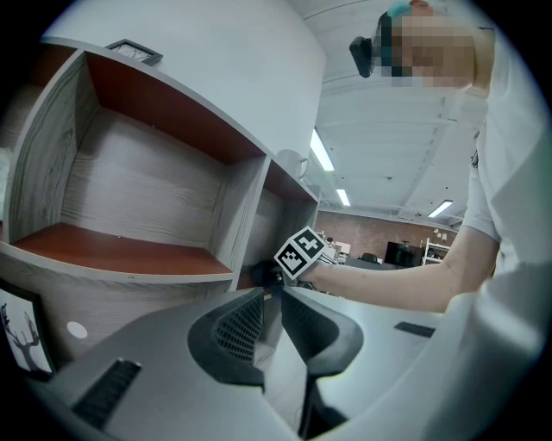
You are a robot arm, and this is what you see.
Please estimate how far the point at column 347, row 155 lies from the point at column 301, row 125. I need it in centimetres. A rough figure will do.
224

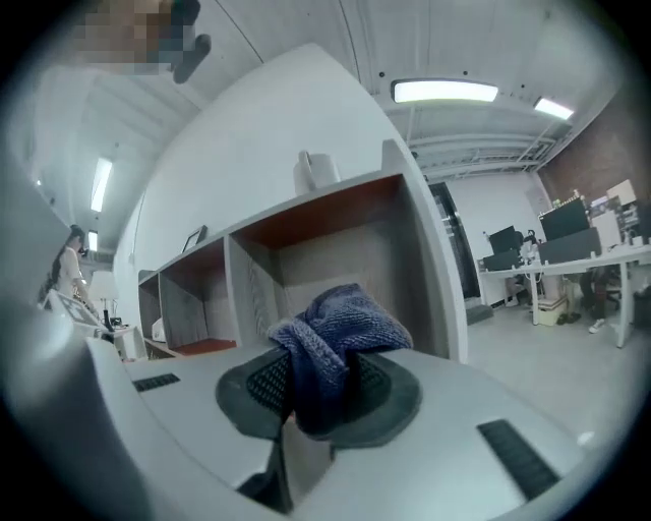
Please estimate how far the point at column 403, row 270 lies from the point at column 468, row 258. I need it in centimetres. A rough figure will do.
361

